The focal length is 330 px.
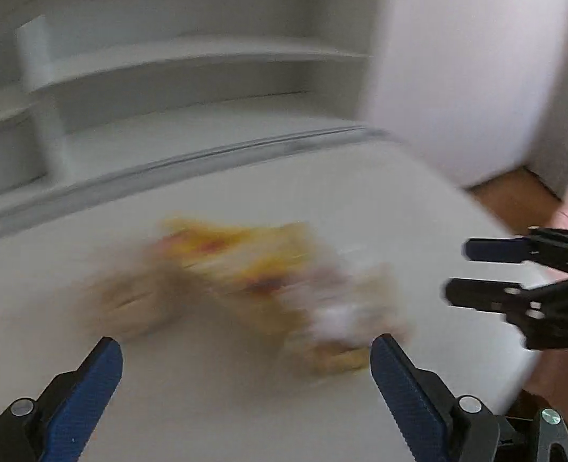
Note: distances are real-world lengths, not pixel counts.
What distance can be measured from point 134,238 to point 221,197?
10.0cm

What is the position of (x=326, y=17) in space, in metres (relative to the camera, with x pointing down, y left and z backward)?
(-0.380, -0.088, -0.493)

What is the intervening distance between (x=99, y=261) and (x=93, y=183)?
119 mm

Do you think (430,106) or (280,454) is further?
(430,106)

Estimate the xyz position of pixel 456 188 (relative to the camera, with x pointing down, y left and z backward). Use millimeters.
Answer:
(-65, -257, -434)

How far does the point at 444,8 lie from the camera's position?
68.5 centimetres

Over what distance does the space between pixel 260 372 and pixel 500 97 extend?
64.12 inches

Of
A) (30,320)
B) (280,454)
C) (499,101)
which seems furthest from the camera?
(499,101)

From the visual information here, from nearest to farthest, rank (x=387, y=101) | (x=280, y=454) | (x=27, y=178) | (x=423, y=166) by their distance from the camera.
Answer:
1. (x=280, y=454)
2. (x=27, y=178)
3. (x=423, y=166)
4. (x=387, y=101)

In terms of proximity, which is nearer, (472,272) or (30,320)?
(30,320)

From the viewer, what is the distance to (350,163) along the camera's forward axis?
1.394 ft

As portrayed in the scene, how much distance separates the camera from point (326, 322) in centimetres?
19.0

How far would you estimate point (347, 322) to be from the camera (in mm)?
196

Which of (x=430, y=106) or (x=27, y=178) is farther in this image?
(x=430, y=106)

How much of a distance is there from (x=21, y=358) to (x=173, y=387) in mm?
121

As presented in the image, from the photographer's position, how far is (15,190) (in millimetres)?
287

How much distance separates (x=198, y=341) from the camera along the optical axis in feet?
0.699

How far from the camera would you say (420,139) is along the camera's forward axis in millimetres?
1021

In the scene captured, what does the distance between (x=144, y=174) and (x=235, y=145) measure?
125mm

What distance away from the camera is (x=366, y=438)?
0.585ft

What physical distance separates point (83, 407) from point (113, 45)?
0.454 m

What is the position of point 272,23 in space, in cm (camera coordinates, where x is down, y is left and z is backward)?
(-35.1, 0.8, -47.4)

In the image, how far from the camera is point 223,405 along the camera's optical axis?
0.598 ft
